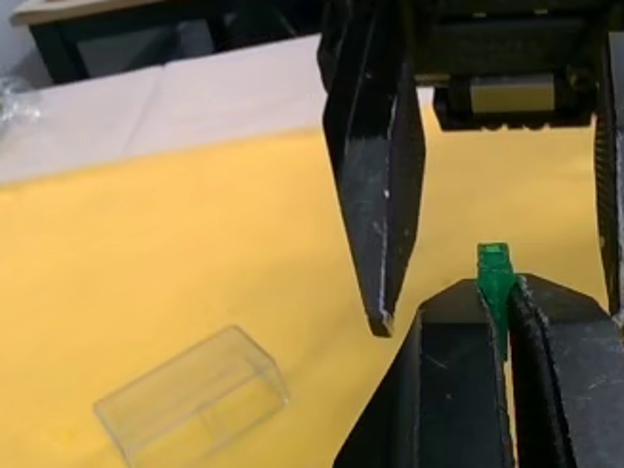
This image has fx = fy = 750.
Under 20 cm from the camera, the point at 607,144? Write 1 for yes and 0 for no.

1

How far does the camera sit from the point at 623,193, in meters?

0.117 m

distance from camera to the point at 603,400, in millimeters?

66 mm

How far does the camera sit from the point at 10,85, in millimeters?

711 mm

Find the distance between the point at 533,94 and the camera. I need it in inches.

6.4 in

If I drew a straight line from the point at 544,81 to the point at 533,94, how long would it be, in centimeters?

0.4 cm

